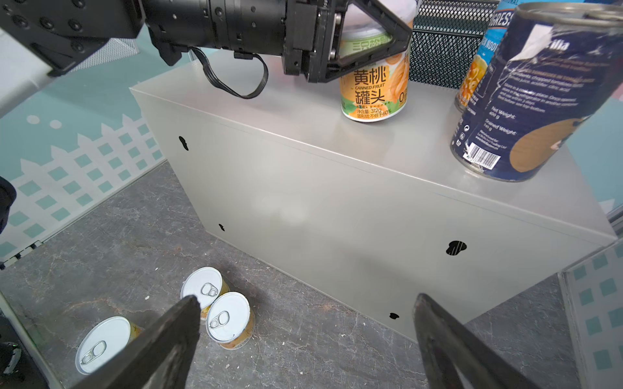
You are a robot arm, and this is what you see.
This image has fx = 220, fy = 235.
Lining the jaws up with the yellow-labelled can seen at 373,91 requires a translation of 7 centimetres right and 7 centimetres up.
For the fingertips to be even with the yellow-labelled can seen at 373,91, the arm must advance 17 centimetres.
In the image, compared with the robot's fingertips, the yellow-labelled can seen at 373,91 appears higher.
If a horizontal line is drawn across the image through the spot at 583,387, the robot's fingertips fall above it.
